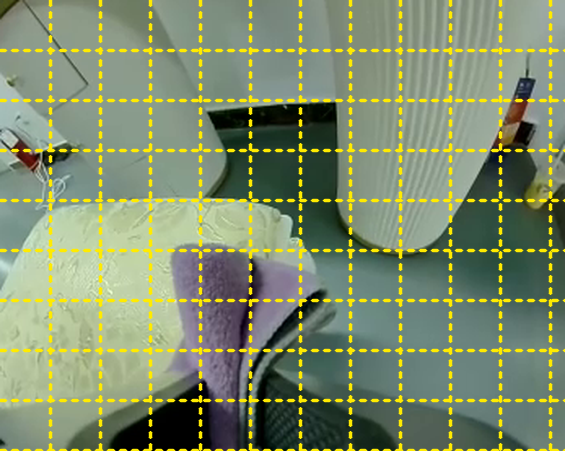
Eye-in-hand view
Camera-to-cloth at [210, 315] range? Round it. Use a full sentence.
The estimated depth of the cloth at [210, 315] from the camera is 9 cm.
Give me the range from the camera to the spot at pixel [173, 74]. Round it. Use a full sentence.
By my estimate, the spot at pixel [173, 74] is 52 cm from the camera.
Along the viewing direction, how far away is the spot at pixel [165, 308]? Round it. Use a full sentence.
Along the camera's viewing axis, the spot at pixel [165, 308] is 13 cm out.
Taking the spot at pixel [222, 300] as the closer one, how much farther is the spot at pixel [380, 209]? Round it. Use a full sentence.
The distance from the camera to the spot at pixel [380, 209] minus the distance to the spot at pixel [222, 300] comes out to 38 cm.
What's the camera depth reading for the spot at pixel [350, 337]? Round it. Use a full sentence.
From where the picture was taken, the spot at pixel [350, 337] is about 48 cm away.
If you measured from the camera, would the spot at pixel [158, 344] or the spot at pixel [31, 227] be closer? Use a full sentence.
Comparing the spot at pixel [158, 344] with the spot at pixel [31, 227], the nearer to the camera is the spot at pixel [158, 344].
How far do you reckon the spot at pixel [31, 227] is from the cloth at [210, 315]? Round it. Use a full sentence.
Going straight from the spot at pixel [31, 227] to the cloth at [210, 315] covers 166 cm.
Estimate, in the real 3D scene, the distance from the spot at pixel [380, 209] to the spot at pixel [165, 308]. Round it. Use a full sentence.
The distance separating the spot at pixel [380, 209] and the spot at pixel [165, 308] is roughly 44 cm.
